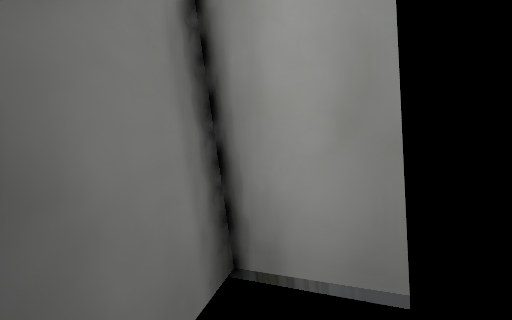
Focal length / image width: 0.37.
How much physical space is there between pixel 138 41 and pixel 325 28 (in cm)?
55.4

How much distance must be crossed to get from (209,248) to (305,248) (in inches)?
14.39

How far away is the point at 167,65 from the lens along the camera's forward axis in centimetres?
63.7

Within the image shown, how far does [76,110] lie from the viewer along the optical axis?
407 millimetres

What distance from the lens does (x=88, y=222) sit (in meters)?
0.412

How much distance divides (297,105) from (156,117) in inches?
17.89

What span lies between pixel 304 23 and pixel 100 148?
0.686 meters

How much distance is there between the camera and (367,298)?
0.708 meters

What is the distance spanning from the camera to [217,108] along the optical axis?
82.4 centimetres

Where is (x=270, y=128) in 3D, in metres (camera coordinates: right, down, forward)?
(0.054, -0.118, 0.751)

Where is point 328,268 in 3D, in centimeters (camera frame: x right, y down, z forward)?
(26.9, 40.2, 74.6)

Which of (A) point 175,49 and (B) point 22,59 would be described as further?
(A) point 175,49

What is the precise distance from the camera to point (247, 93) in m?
0.765

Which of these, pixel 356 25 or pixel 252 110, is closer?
pixel 356 25

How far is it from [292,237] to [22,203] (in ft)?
2.395

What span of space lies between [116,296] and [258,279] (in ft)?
1.876

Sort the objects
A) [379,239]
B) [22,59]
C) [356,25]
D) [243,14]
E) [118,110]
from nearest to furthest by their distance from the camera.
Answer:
[22,59], [118,110], [356,25], [379,239], [243,14]

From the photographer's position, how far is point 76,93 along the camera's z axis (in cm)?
40.9

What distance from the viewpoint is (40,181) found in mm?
351

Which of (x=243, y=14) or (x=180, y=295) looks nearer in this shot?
(x=180, y=295)

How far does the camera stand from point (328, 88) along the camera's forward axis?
2.153ft

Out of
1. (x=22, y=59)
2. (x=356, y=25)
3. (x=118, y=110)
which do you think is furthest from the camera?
(x=356, y=25)

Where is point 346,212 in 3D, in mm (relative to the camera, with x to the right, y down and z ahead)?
(311, 181, 692)
